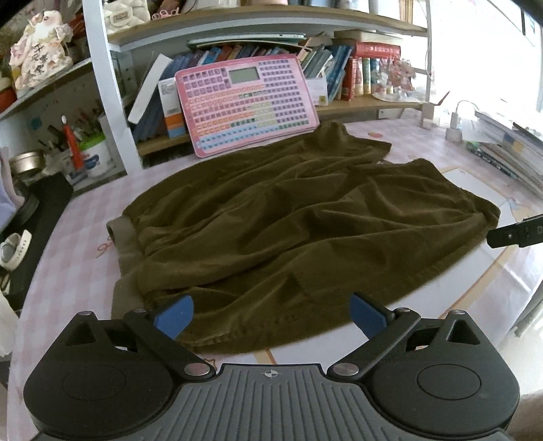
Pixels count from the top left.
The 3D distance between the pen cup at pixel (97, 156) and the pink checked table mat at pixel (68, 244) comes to 0.278 meters.
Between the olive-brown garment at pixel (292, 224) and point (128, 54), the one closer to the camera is the olive-brown garment at pixel (292, 224).
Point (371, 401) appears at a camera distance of 0.046 meters.
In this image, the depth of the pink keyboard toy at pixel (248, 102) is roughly 0.517 meters.
